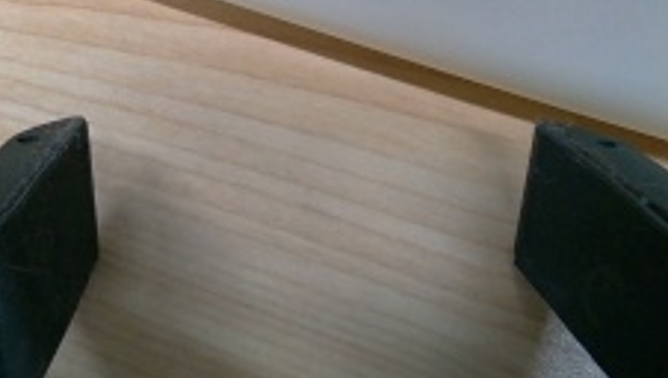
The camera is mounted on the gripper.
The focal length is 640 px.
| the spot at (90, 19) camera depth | 12.0 cm. |
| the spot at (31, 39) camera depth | 11.6 cm. |
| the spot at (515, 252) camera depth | 11.0 cm. |
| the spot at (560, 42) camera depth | 10.4 cm. |
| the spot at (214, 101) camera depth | 11.5 cm. |
